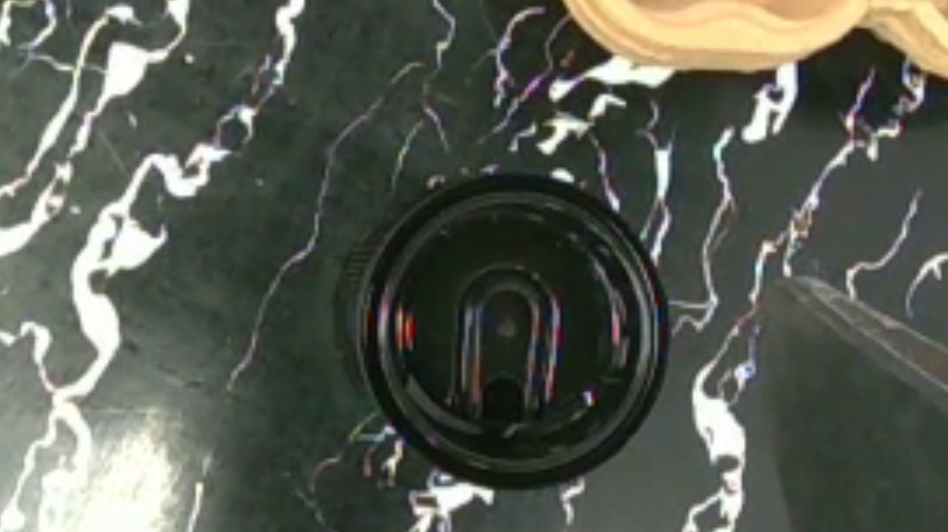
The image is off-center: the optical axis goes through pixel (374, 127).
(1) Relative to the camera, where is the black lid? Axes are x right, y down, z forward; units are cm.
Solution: (3.9, 5.7, 40.5)
